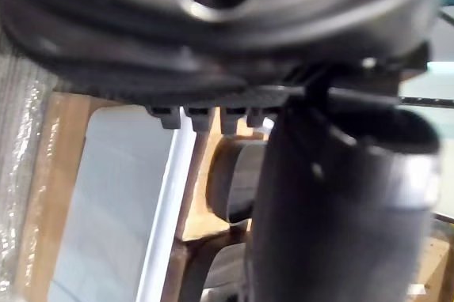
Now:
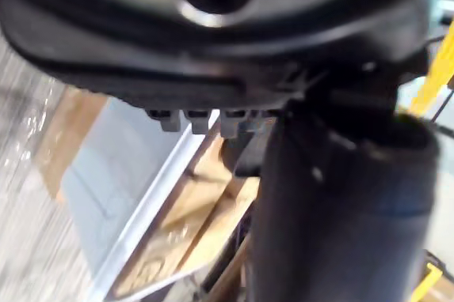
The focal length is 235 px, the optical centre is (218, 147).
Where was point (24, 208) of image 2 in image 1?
out of view
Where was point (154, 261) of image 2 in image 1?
out of view
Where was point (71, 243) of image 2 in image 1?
out of view
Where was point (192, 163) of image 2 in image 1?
[176, 230]
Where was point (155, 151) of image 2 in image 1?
[131, 232]
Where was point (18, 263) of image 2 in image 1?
out of view
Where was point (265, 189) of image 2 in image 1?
on the gripper
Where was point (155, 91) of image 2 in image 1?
on the gripper
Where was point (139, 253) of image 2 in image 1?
out of view
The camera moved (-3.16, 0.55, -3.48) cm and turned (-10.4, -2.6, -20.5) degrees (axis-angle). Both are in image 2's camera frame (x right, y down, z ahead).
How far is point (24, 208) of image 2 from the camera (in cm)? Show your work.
Same point in image 1: out of view, so can't triangulate
Depth ≈ 84.0 cm
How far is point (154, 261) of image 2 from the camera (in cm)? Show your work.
Same point in image 1: out of view, so can't triangulate
Depth ≈ 52.5 cm
